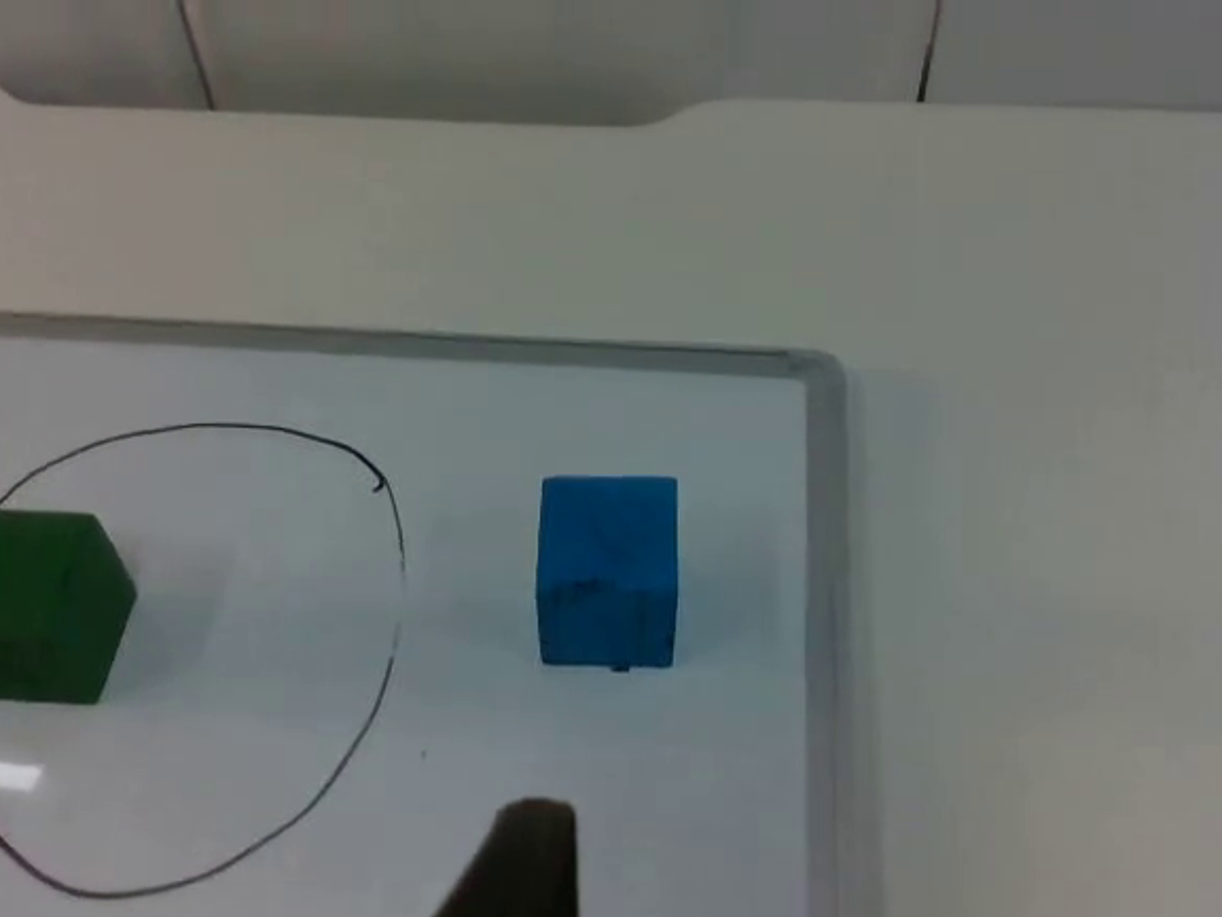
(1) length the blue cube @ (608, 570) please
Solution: 0.069 metres.
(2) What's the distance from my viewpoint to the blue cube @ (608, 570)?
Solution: 0.439 metres.
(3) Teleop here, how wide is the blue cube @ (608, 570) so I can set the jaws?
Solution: 0.048 metres.
